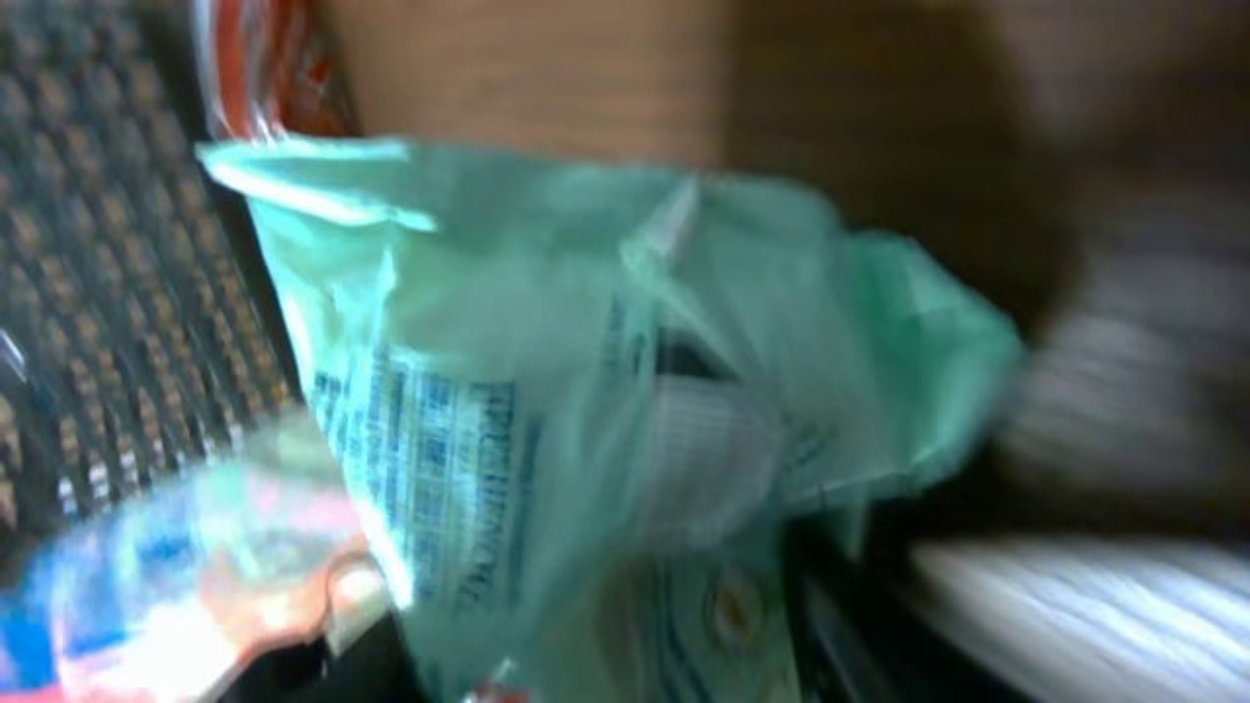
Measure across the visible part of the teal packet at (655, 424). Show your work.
Actual span: about 7.1 cm
Edge pixels: (317, 417), (979, 431)
Span in the image = sqrt((979 - 317)^2 + (431 - 417)^2) = 662 px
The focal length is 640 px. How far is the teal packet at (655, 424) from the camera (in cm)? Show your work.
Distance = focal length * actual span / span in the image = 640 * 7.1 / 662 = 6.9 cm
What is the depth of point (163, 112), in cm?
40.0
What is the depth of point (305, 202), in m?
0.076
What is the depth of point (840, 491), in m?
0.074
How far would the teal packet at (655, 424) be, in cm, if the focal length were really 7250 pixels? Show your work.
Distance = focal length * actual span / span in the image = 7250 * 7.1 / 662 = 77.8 cm
